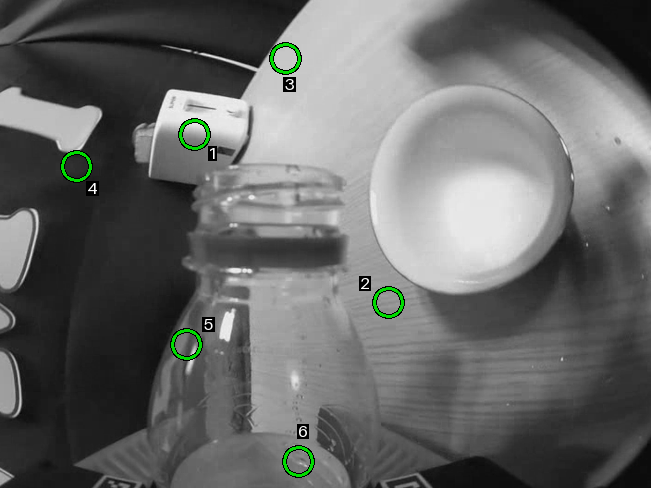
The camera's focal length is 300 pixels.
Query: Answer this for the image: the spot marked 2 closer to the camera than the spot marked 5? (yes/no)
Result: no
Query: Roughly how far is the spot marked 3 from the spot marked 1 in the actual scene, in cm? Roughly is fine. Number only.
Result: 23
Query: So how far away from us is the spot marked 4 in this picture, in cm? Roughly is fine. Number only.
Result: 40
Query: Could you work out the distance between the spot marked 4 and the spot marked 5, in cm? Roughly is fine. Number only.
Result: 58
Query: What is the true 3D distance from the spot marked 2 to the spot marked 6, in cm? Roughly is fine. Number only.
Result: 15
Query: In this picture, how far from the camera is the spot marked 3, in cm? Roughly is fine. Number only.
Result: 42
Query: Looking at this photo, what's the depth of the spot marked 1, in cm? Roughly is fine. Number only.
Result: 42
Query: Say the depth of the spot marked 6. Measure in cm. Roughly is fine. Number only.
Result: 6
